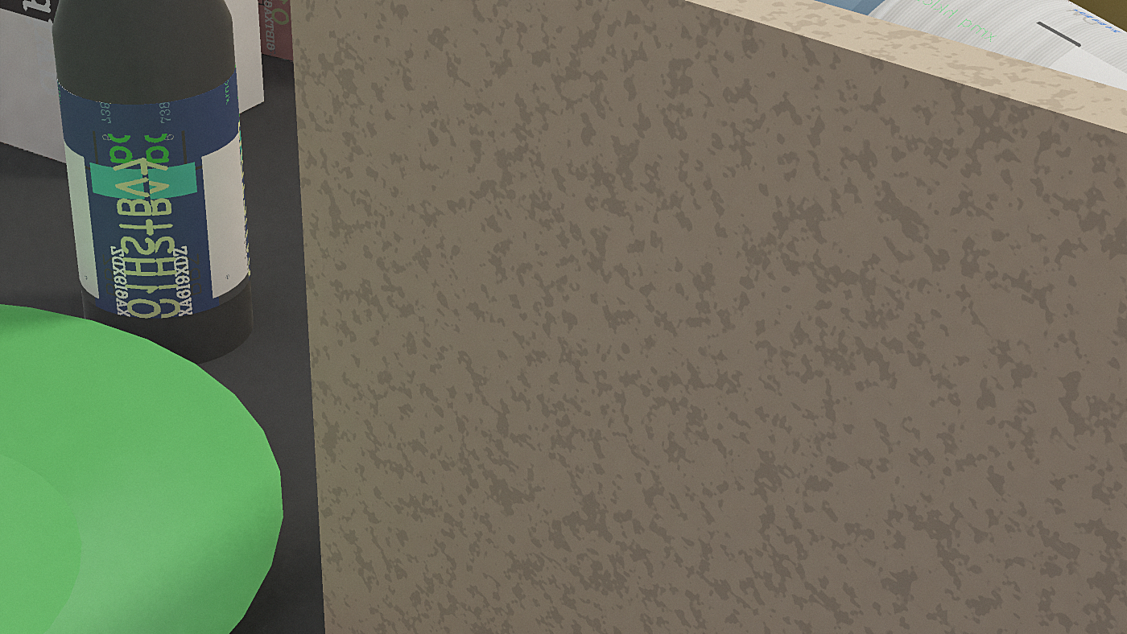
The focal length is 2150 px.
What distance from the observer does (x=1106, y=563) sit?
296mm

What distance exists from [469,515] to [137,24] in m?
0.182

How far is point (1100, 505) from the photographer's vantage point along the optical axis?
0.293 m

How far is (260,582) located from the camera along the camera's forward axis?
0.443 m

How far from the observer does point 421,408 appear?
1.262 feet

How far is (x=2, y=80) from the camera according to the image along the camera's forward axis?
660 mm

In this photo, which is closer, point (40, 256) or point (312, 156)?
point (312, 156)

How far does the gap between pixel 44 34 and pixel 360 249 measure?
0.970 feet

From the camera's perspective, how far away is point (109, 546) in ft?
1.546

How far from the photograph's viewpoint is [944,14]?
1.229ft

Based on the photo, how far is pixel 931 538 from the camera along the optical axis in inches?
12.41

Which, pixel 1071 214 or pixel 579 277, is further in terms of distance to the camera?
pixel 579 277

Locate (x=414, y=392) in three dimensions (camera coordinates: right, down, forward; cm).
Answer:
(-2.7, 1.3, 38.4)

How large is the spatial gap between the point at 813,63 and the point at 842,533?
7.4cm

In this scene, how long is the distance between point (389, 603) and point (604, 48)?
0.138 meters

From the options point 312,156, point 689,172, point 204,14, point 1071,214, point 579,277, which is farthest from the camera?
point 204,14

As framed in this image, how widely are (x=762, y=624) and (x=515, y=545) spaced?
54 millimetres

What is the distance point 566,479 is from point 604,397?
0.069ft

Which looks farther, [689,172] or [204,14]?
[204,14]

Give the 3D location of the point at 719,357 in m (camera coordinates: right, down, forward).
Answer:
(0.024, 0.006, 0.331)

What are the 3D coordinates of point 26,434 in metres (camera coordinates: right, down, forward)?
(-0.128, 0.028, 0.511)

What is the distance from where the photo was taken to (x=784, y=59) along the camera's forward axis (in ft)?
0.987

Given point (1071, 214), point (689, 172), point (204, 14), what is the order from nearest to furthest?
point (1071, 214) → point (689, 172) → point (204, 14)
